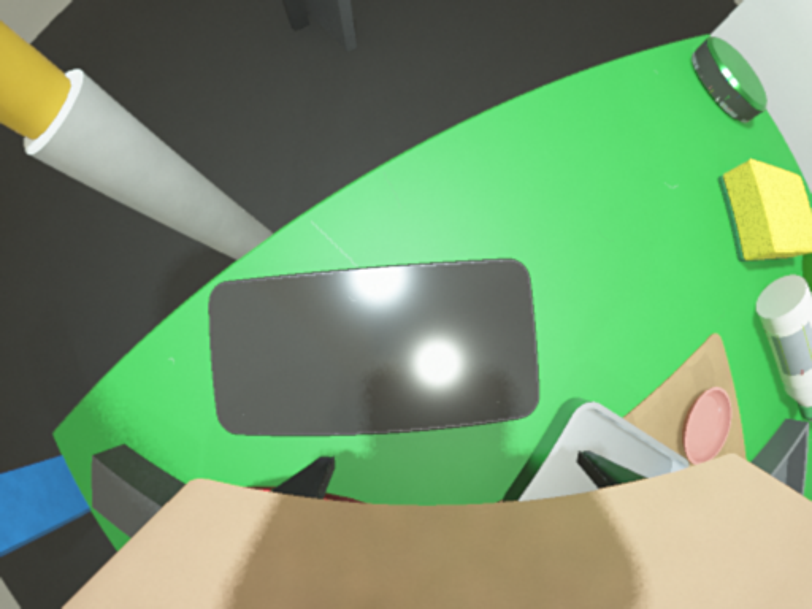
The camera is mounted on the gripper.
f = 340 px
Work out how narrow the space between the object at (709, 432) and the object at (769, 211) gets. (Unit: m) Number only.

0.096

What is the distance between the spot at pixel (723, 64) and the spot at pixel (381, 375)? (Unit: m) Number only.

0.364

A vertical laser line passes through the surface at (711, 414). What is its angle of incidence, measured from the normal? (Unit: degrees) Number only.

2

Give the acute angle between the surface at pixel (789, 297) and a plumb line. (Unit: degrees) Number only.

0

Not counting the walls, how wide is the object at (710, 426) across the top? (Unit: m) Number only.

0.047

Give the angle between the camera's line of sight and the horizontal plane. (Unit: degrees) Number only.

85

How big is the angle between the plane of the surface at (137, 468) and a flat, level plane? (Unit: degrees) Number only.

90

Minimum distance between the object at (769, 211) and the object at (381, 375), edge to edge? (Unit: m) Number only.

0.183

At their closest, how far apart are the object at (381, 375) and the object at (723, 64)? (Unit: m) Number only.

0.270

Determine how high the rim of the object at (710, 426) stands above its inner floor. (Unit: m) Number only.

0.008

